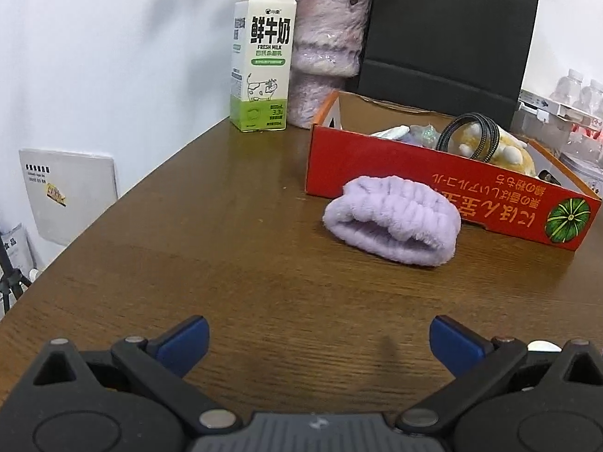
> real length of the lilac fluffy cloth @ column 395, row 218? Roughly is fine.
About 9 cm
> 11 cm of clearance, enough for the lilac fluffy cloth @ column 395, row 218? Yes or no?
Yes
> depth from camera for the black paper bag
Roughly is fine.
About 43 cm
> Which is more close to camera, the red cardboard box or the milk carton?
The red cardboard box
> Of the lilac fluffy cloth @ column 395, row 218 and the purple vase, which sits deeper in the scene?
The purple vase
